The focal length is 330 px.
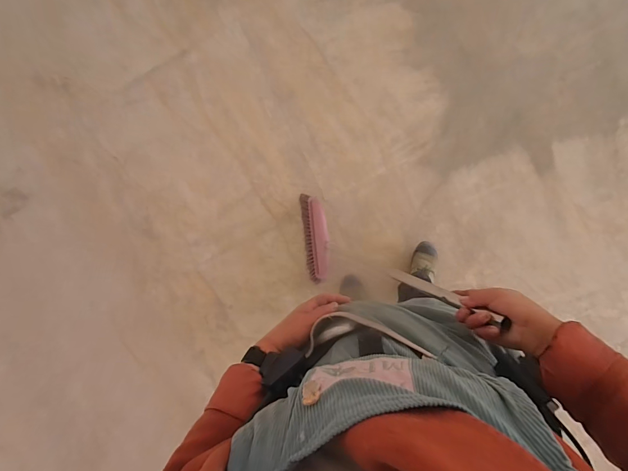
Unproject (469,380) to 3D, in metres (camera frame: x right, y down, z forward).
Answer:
(0.136, 0.127, 0.288)

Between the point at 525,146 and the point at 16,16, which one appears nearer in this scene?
the point at 525,146

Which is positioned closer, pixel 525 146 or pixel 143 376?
pixel 525 146

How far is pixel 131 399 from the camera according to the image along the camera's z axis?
1.379m

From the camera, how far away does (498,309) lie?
0.454m

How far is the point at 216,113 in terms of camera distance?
1.301 meters

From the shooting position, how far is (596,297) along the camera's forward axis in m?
1.199

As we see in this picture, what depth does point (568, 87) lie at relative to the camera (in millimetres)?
1154

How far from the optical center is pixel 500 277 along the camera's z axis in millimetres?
1210

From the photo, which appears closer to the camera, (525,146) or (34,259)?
(525,146)

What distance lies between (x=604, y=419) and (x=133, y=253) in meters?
1.477

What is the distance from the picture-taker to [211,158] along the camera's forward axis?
4.263 ft

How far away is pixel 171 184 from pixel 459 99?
1140 mm

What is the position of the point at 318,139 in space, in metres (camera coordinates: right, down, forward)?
(0.018, -0.367, 1.267)

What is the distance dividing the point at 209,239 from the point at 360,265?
1.969 feet

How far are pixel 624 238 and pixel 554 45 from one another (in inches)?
28.47

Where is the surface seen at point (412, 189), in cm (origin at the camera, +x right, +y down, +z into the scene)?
(37.1, -17.4, 123.8)

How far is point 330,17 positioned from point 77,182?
47.15 inches

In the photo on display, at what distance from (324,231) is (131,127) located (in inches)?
36.05

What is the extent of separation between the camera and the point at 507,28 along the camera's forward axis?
3.839 ft

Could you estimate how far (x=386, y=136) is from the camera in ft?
4.029
